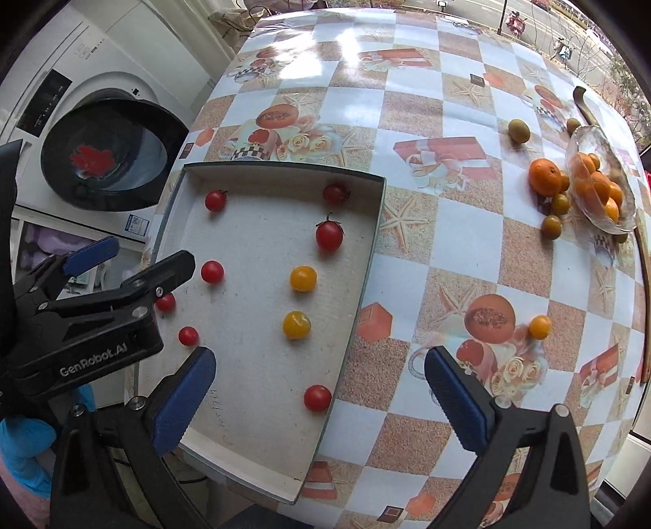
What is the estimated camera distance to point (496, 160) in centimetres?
18.2

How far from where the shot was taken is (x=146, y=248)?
268mm

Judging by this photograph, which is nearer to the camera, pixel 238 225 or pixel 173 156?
pixel 238 225

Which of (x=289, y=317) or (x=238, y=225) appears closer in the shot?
(x=289, y=317)

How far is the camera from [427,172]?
198mm

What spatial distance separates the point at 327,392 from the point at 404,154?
8.61 inches

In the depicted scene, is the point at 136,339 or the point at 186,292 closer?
the point at 136,339

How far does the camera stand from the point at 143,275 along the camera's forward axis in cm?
10.2

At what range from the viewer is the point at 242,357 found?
0.696 ft

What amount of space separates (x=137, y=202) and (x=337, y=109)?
77.9 centimetres

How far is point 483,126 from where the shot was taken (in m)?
0.187

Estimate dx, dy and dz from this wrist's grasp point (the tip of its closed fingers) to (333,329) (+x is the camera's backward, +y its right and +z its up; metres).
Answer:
(-0.070, 0.011, -0.005)

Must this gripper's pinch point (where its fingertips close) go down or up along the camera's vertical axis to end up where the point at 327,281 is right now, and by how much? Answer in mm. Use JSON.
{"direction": "up", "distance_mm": 34}

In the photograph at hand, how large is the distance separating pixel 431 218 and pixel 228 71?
383 mm

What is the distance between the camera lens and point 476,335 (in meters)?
0.174

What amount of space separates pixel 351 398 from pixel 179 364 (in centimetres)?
18.3

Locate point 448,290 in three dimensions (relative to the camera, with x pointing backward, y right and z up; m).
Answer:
(-0.184, 0.106, -0.010)

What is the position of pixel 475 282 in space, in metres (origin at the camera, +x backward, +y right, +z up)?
(-0.179, 0.130, -0.004)

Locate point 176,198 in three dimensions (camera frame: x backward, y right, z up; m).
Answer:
(-0.226, -0.152, 0.084)

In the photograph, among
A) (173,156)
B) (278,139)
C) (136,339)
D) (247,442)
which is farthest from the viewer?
(173,156)

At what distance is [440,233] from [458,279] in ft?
0.135

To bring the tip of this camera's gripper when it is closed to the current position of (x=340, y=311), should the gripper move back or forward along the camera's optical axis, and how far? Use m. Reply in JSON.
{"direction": "forward", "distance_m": 0.070}

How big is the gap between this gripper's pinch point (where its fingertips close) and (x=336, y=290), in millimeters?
79

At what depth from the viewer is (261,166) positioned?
0.669 ft

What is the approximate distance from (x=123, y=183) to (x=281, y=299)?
2.689ft

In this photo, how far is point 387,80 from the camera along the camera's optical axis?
216 mm

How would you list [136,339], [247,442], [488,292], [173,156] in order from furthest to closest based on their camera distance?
[173,156] → [247,442] → [488,292] → [136,339]
